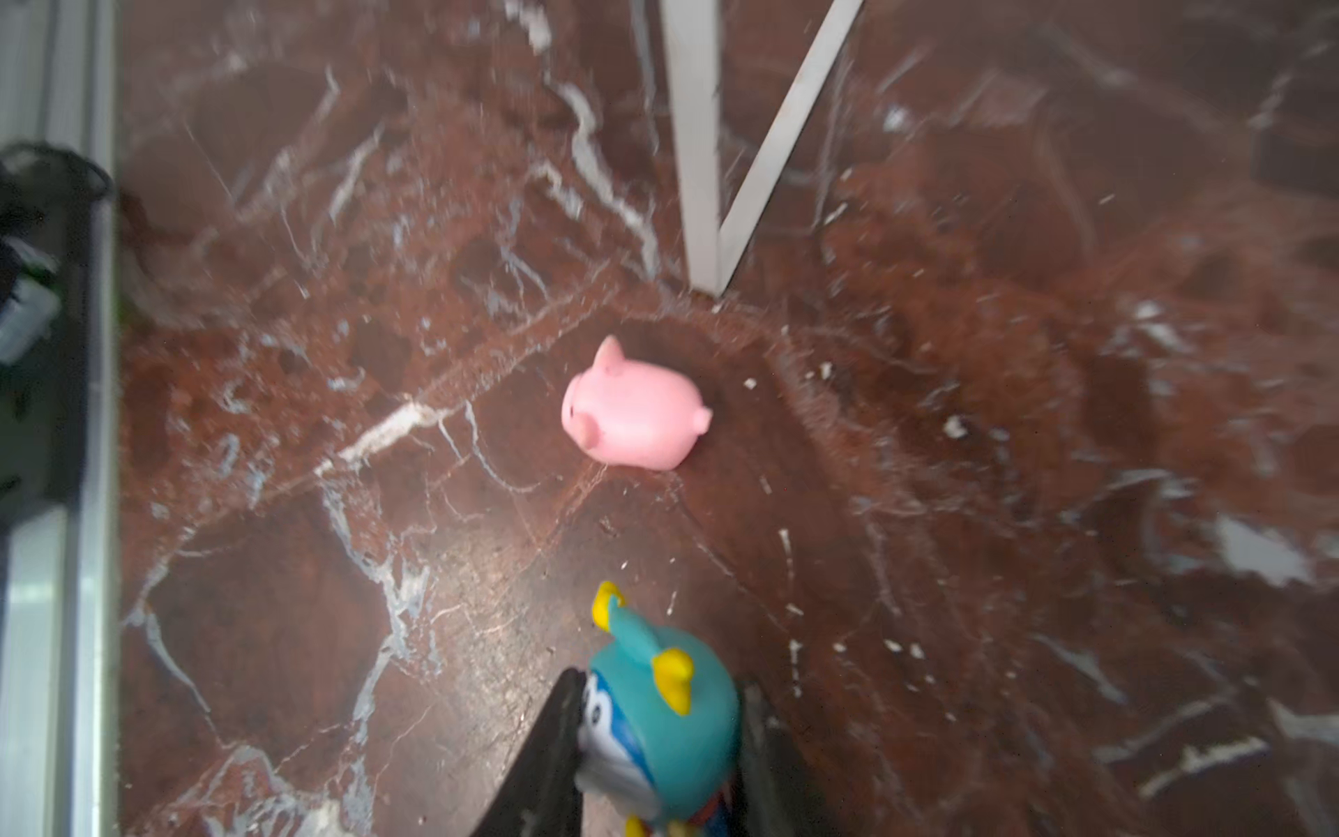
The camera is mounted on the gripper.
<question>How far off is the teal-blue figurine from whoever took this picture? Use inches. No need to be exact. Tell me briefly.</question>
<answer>Roughly 3 inches.</answer>
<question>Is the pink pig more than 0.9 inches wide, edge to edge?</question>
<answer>Yes.</answer>
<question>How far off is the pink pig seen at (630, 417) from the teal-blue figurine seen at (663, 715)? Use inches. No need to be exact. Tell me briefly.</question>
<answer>About 3 inches apart.</answer>
